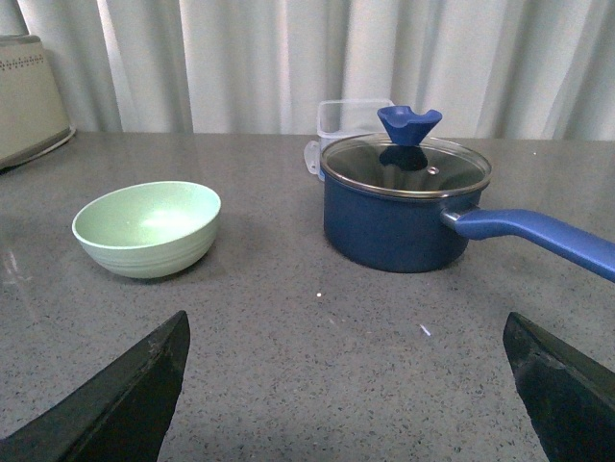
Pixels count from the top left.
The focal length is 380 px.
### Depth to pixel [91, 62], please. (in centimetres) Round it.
75 centimetres.

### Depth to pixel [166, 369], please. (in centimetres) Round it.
8 centimetres.

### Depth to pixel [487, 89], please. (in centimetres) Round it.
73 centimetres.

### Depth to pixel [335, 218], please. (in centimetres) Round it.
39 centimetres.

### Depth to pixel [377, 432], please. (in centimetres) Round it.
24 centimetres.

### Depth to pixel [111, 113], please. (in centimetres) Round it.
80 centimetres.

